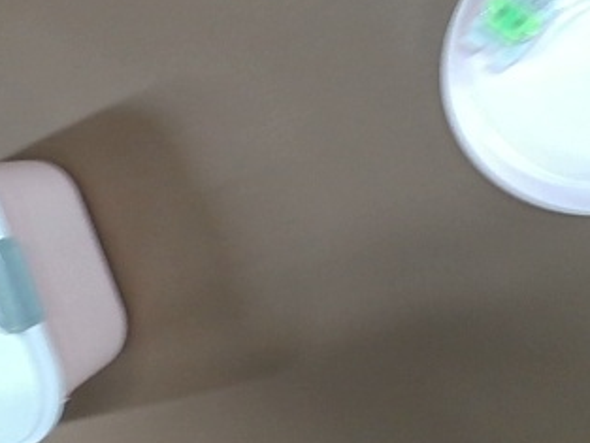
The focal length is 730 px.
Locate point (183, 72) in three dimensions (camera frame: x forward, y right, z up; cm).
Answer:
(58.0, -8.9, 11.8)

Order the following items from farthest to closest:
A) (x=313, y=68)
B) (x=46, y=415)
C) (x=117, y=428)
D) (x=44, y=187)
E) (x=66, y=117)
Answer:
(x=117, y=428) → (x=66, y=117) → (x=44, y=187) → (x=313, y=68) → (x=46, y=415)

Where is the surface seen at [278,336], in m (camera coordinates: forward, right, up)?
(0.593, -0.015, -0.094)

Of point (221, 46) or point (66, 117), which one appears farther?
point (66, 117)

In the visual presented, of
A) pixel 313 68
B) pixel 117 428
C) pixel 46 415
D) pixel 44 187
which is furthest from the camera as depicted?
pixel 117 428

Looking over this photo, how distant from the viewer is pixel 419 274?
542 millimetres

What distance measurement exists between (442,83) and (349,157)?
8.2 cm

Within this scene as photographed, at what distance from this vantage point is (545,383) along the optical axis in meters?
0.52

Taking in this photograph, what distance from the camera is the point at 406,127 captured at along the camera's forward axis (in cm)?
52.6

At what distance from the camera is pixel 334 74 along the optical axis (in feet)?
1.76

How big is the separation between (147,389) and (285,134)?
26.9 centimetres

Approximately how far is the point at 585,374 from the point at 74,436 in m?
0.47

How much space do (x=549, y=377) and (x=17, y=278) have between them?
1.231 ft

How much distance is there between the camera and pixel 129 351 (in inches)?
25.65

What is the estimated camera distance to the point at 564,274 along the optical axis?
507mm

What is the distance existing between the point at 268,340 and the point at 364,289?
0.311 feet

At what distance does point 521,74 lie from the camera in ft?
1.61

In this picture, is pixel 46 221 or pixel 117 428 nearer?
pixel 46 221

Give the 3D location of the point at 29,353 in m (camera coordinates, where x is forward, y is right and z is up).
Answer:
(0.494, -0.188, -0.093)

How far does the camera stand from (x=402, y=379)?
562 mm

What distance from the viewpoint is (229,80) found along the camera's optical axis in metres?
0.57

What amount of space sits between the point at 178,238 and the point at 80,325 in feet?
0.36
